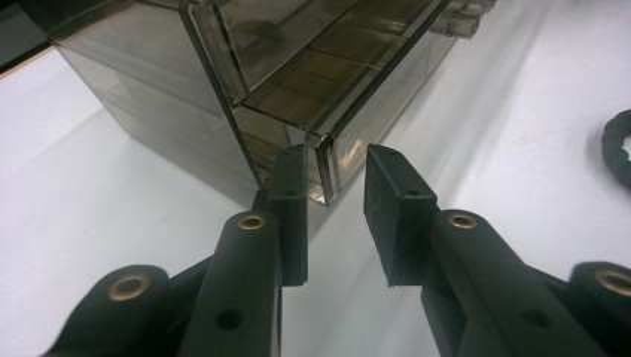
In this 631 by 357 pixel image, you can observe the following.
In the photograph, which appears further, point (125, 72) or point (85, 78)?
point (85, 78)

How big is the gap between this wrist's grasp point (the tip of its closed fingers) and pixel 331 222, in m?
0.044

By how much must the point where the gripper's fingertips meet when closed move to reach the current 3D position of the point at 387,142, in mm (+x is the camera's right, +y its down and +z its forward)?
(30, -22, 66)

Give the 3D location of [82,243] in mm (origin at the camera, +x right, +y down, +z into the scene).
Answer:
(-118, 33, 162)

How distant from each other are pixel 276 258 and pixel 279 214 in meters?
0.016

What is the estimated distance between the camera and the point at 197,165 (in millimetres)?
159

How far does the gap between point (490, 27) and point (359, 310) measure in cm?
22.3

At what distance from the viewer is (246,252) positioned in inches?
2.52

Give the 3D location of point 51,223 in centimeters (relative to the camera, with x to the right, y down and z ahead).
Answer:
(-14.2, 2.4, 17.2)

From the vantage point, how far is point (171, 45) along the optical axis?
8.8 centimetres

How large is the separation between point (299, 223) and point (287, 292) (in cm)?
6.7

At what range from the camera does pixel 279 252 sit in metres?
0.068

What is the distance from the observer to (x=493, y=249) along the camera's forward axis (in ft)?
0.210

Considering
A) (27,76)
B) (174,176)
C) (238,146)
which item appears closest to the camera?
(238,146)

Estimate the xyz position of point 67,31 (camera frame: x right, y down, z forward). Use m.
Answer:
(-0.103, -0.061, 0.133)

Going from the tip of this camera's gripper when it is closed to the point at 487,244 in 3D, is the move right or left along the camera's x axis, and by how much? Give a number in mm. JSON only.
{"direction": "right", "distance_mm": 25}

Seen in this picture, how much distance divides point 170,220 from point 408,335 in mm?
123

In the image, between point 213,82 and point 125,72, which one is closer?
point 213,82

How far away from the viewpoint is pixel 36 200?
184 mm

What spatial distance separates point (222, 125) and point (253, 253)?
0.056m

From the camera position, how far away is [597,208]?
0.456 feet

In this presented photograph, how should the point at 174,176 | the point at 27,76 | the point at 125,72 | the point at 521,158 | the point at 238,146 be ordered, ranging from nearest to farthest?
the point at 238,146 → the point at 125,72 → the point at 521,158 → the point at 174,176 → the point at 27,76

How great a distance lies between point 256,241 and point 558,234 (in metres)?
0.133

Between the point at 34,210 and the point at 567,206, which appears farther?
the point at 34,210

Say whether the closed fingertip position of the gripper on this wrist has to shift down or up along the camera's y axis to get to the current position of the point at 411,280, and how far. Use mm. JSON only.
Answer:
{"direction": "down", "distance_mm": 25}

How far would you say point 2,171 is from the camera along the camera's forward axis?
0.669 ft

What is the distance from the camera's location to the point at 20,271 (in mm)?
156
